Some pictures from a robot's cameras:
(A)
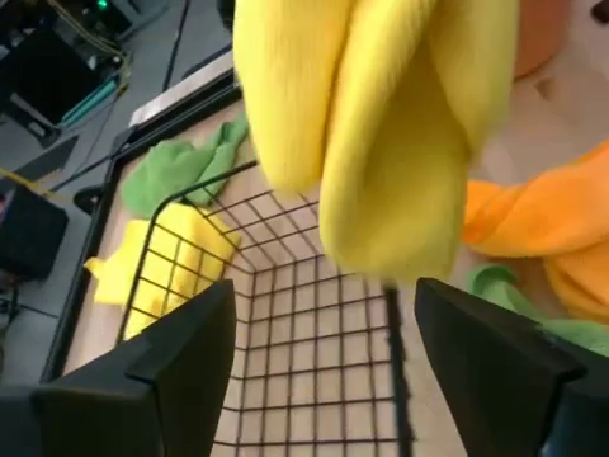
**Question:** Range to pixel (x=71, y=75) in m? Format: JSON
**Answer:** {"result_m": 4.50}

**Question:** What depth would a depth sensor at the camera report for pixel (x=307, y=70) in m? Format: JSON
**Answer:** {"result_m": 0.11}

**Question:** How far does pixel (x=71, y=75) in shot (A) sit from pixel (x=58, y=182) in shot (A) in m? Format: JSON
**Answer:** {"result_m": 1.58}

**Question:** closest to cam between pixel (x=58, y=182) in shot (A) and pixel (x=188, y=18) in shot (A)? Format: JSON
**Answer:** {"result": "pixel (x=58, y=182) in shot (A)"}

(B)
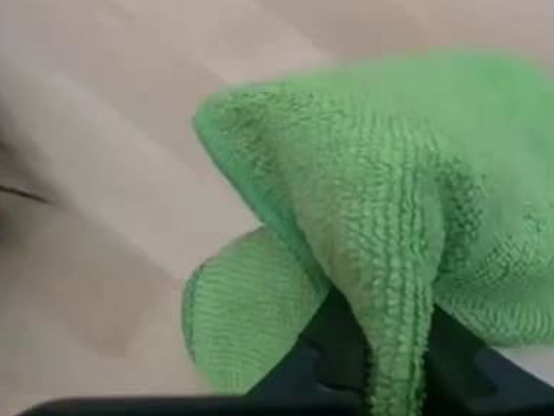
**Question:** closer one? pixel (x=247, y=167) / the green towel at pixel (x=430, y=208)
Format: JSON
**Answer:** {"result": "green towel at pixel (x=430, y=208)"}

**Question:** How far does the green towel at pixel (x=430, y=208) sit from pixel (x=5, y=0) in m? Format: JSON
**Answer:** {"result_m": 0.28}

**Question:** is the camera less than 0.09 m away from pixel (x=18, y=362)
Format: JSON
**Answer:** {"result": false}

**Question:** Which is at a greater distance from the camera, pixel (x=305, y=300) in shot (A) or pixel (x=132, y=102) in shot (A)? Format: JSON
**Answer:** {"result": "pixel (x=132, y=102) in shot (A)"}

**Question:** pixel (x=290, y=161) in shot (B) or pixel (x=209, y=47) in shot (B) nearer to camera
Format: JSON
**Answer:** {"result": "pixel (x=290, y=161) in shot (B)"}

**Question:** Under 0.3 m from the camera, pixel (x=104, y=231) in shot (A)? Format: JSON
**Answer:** {"result": false}

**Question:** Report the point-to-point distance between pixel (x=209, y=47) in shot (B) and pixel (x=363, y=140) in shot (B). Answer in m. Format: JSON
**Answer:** {"result_m": 0.19}

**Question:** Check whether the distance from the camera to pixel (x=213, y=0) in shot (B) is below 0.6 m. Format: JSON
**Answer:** {"result": true}

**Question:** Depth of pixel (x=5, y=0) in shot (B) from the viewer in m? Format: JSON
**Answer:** {"result_m": 0.27}

